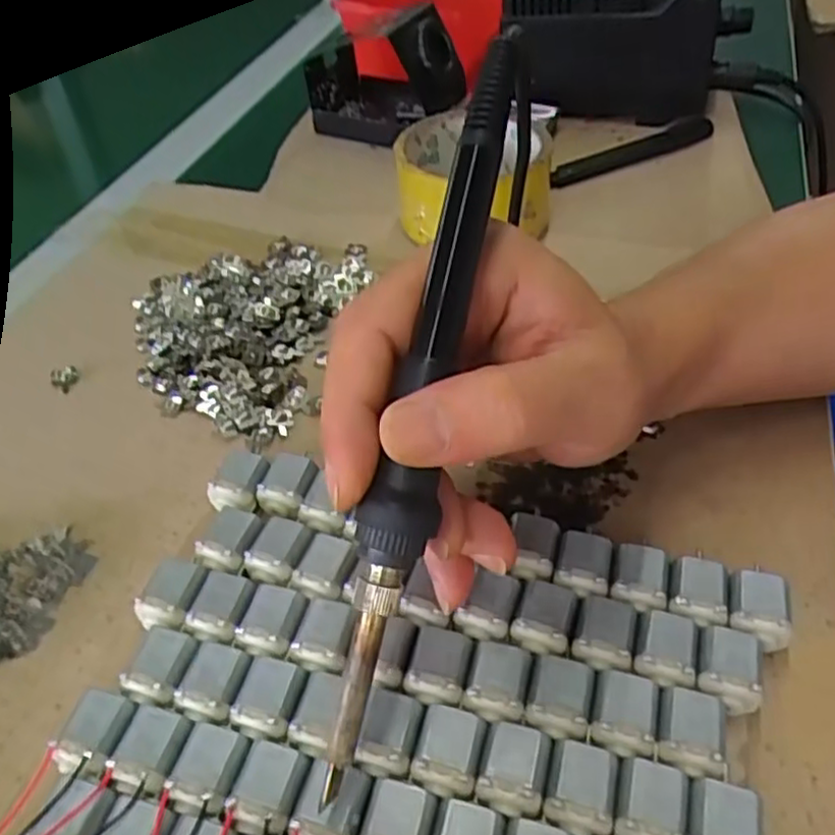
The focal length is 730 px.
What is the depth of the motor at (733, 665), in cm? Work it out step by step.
Edge pixels: (730, 629), (731, 716)
Real size: about 2.8 cm
Size in pixels = sqrt((731 - 730)^2 + (716 - 629)^2) = 87 px
Distance from the camera = focal length * real size / size in pixels = 730 * 2.8 / 87 = 23.5 cm
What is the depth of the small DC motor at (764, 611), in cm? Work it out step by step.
Edge pixels: (764, 572), (764, 652)
Real size: about 2.7 cm
Size in pixels = 652 - 572 = 80 px
Distance from the camera = focal length * real size / size in pixels = 730 * 2.7 / 80 = 24.6 cm
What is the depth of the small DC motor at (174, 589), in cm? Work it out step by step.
Edge pixels: (182, 558), (146, 629)
Real size: about 2.8 cm
Size in pixels = sqrt((182 - 146)^2 + (629 - 558)^2) = 80 px
Distance from the camera = focal length * real size / size in pixels = 730 * 2.8 / 80 = 25.5 cm
